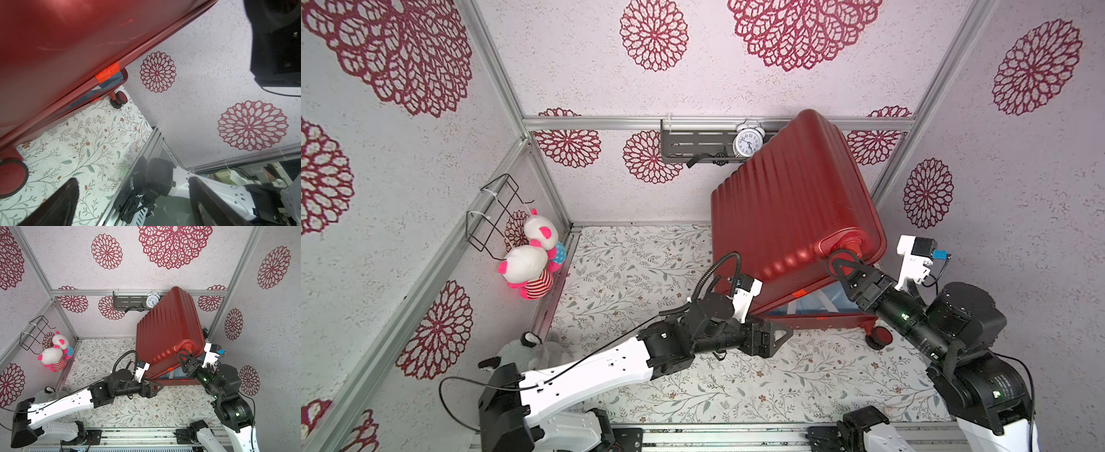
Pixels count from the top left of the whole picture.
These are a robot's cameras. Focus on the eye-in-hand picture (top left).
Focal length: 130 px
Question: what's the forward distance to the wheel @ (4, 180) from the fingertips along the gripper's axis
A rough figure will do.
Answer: 8 cm

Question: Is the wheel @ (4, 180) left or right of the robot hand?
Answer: left

